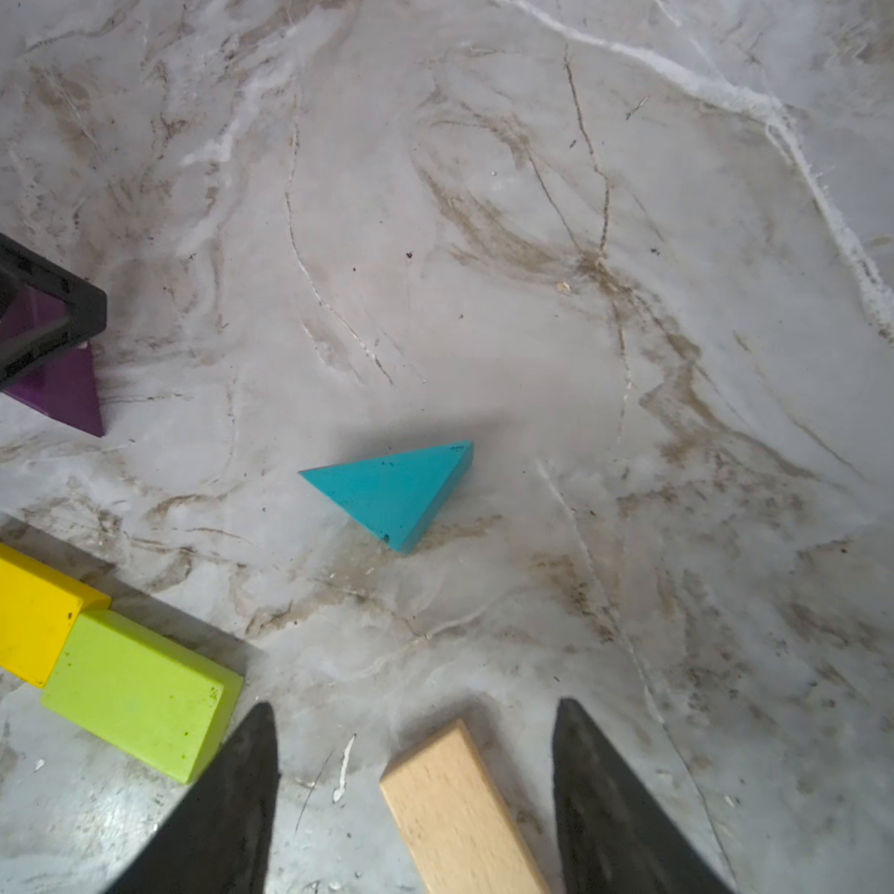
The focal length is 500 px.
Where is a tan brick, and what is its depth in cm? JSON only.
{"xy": [458, 813], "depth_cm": 14.7}
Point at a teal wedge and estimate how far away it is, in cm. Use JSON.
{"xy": [398, 489], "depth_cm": 15.7}
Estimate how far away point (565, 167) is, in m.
0.211
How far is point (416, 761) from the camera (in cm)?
15.1
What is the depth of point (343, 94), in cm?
23.5
